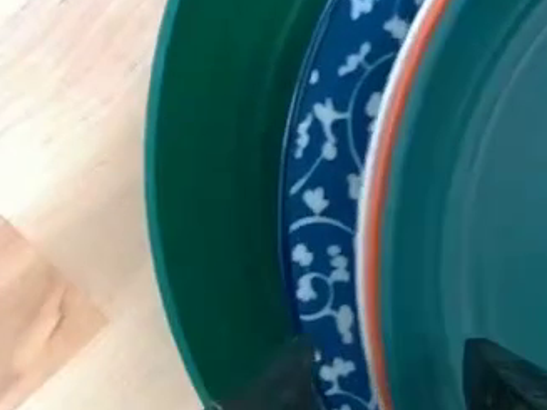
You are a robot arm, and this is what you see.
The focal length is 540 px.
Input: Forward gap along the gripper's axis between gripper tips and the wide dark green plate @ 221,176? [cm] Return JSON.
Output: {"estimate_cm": 2.9}
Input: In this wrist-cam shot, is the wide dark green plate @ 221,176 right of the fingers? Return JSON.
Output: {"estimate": false}
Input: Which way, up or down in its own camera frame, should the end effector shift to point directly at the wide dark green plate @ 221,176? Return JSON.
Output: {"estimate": "up"}
